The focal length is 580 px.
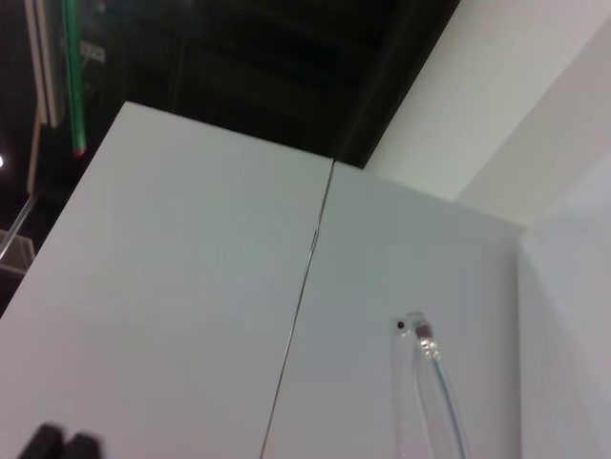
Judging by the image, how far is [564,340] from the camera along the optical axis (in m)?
0.760

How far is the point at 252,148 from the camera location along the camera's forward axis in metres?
0.967

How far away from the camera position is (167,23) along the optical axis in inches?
143.21

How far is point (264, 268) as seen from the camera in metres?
0.845

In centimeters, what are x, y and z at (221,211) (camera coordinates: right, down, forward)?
(-13.9, -2.9, 88.0)

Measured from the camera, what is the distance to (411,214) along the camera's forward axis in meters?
0.967

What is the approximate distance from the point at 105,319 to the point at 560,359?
0.592 meters

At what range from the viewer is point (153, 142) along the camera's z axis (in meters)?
0.926

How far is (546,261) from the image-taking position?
2.877 ft

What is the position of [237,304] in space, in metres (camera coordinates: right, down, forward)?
(-0.104, 0.103, 0.805)

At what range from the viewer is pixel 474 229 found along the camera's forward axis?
98.1 cm

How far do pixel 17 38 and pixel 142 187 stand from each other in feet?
11.850

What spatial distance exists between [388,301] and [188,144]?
1.329 ft

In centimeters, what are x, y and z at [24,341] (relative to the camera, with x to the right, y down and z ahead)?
(-35.7, 13.7, 72.4)

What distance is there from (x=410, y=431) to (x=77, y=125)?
4195mm

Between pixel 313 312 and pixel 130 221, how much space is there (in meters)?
0.294

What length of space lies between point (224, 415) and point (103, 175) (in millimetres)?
395

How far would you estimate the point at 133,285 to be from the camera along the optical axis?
785mm
